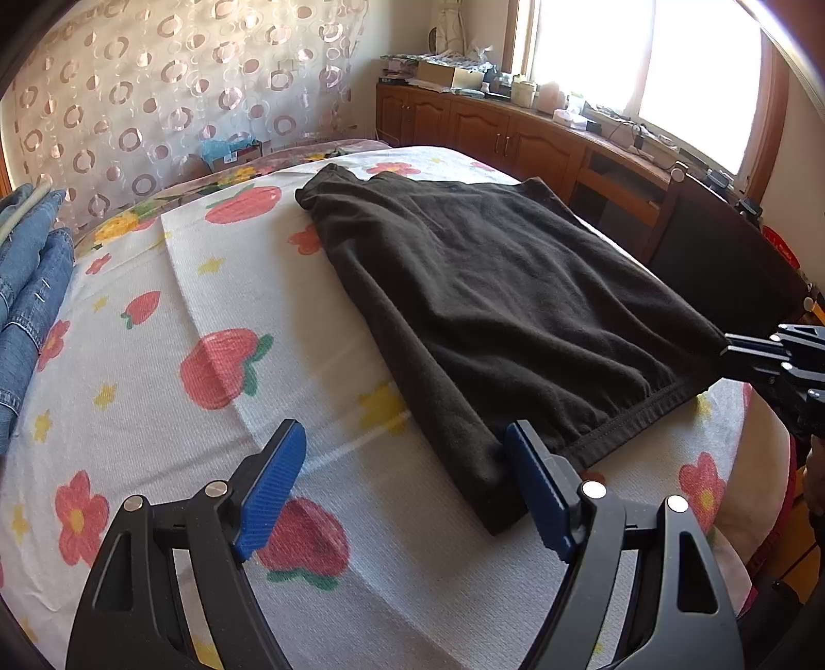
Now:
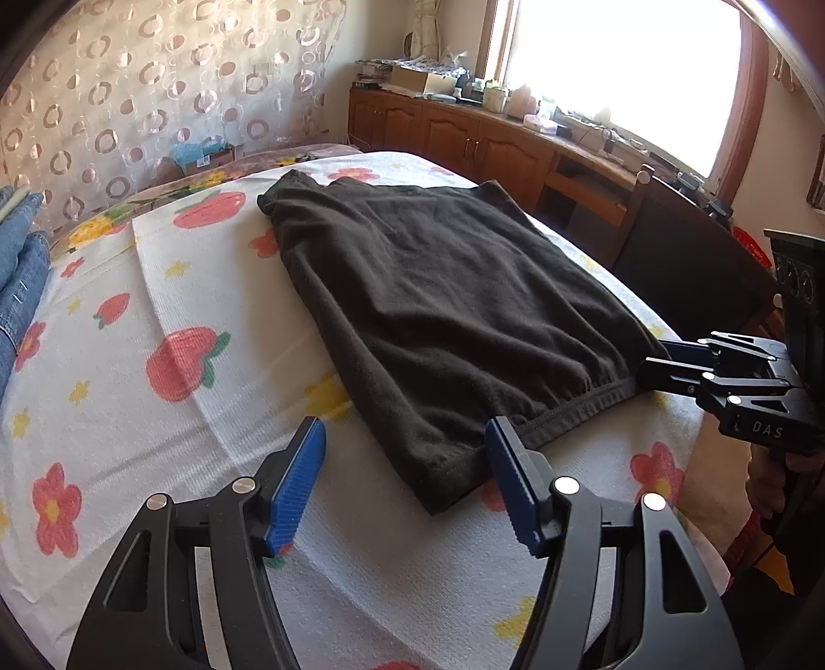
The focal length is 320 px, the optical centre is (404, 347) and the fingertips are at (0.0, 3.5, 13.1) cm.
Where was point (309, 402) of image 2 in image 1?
[363, 413]
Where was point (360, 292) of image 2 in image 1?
[416, 294]
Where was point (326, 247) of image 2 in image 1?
[376, 245]
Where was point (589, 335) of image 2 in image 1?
[645, 337]
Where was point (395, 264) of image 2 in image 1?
[447, 263]
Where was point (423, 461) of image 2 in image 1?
[492, 479]
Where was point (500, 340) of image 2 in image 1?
[562, 347]
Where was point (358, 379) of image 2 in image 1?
[424, 390]
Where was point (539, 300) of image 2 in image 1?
[592, 303]
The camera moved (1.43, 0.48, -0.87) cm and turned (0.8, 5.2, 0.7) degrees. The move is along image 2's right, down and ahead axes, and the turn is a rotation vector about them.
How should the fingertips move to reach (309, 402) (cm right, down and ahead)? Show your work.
Same point in image 1: (363, 413)
Lens distortion: too large to triangulate
Depth by eye ~ 14.1 cm
Right of the camera ~ -4.4 cm
Down from the camera ~ 2.6 cm
From the fingertips = (right, down, depth) - fingertips = (-4.4, 2.6, 14.1) - (0.0, 3.5, 13.1) = (-4.4, -0.9, 1.0) cm
Between the fingers? maybe
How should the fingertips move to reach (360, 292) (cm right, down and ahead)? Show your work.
Same point in image 1: (416, 294)
Lens distortion: too large to triangulate
Depth by eye ~ 17.0 cm
Right of the camera = (x - centre x) * depth / focal length = (360 - 404) * 17.0 / 320 = -2.3 cm
Down from the camera = (y - centre y) * depth / focal length = (292 - 347) * 17.0 / 320 = -2.9 cm
From the fingertips = (right, down, depth) - fingertips = (-2.3, -2.9, 17.0) - (0.0, 3.5, 13.1) = (-2.3, -6.4, 3.9) cm
Between the fingers? no
